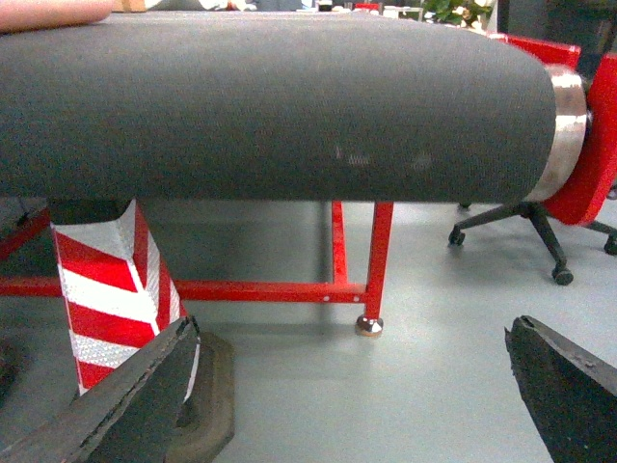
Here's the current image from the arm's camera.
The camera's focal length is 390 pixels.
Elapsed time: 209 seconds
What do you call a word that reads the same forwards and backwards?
A palindrome

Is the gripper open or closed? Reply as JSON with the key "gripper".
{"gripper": "open"}

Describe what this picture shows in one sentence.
A large dark rounded object fills the top of the view, with a red metal frame, a red-and-white striped object and the wheeled base of a chair on a grey floor, and two dark gripper fingers at the bottom edges.

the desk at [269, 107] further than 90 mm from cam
yep

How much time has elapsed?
The elapsed time is 209 seconds.

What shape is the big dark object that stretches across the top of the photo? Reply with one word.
Cylinder

